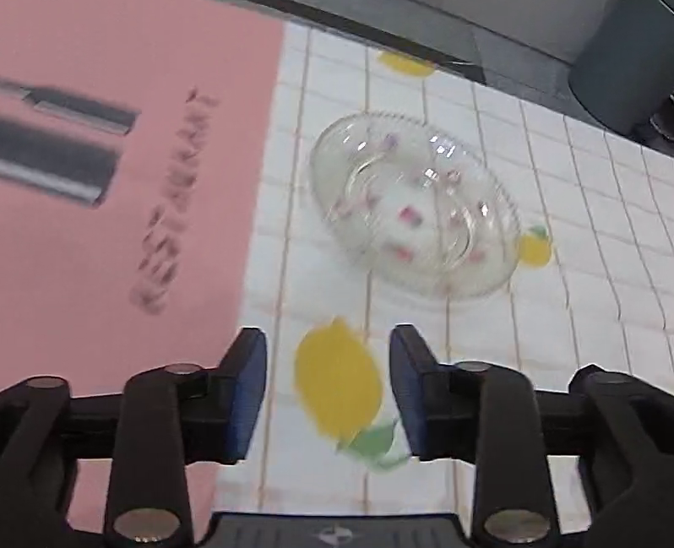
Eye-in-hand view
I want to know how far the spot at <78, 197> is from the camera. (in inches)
roughly 12.4 inches
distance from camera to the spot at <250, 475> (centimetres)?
roughly 27.2 centimetres
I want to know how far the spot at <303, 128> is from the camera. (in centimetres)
roughly 41.3 centimetres
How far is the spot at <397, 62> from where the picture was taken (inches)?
roughly 19.8 inches
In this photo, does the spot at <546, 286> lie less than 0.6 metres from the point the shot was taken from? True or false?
true
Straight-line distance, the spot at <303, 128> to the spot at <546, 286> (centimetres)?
roughly 19.7 centimetres
